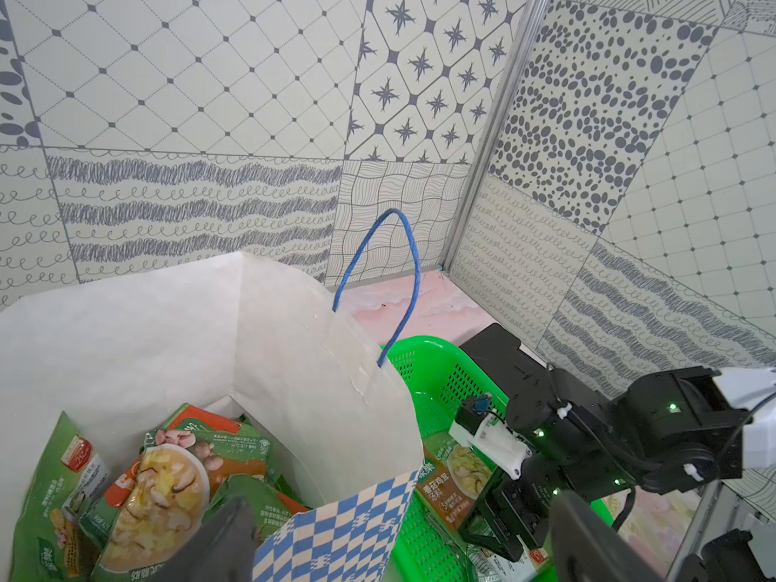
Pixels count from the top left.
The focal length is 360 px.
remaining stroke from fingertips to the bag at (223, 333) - 10.9 in
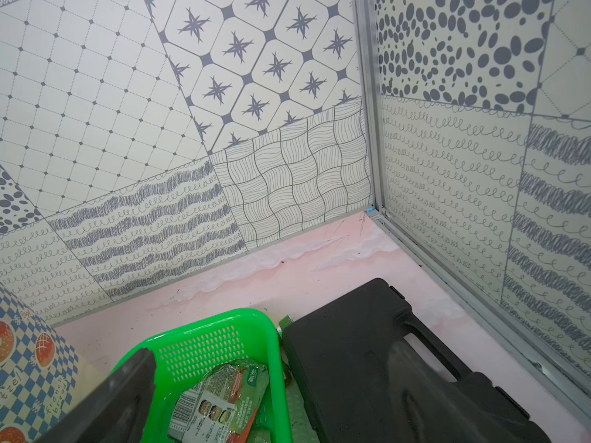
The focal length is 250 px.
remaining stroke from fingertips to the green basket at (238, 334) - 8.4 in
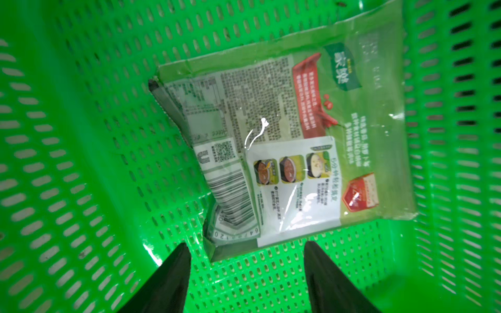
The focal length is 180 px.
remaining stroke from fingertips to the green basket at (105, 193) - 1.2 in
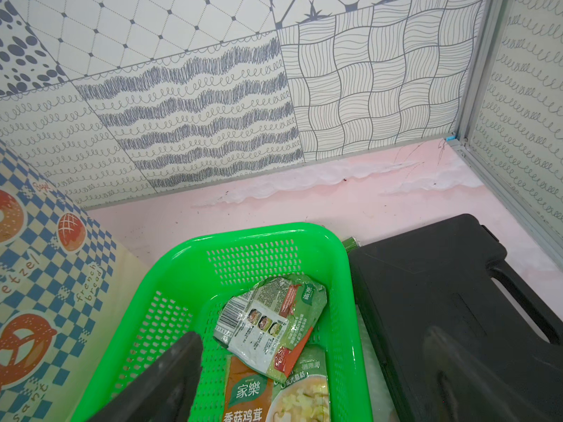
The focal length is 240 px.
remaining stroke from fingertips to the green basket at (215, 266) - 8.5 in
